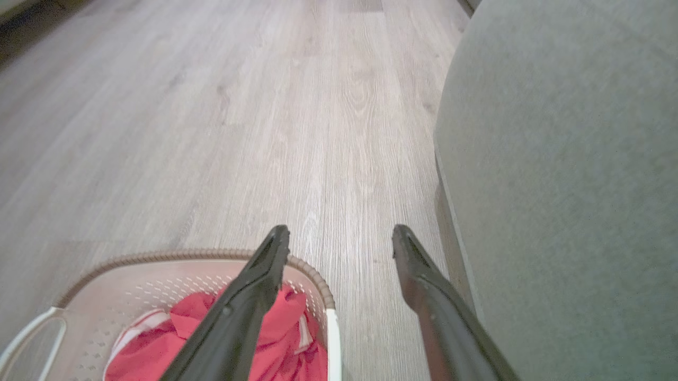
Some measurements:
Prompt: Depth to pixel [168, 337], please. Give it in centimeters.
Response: 31 cm

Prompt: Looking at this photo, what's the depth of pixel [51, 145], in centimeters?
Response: 66 cm

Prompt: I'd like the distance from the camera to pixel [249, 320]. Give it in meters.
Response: 0.08 m

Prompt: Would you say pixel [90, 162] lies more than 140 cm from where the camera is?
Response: no

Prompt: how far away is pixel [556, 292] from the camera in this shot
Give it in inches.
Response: 6 in

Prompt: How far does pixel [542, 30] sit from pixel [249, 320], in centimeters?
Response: 27 cm

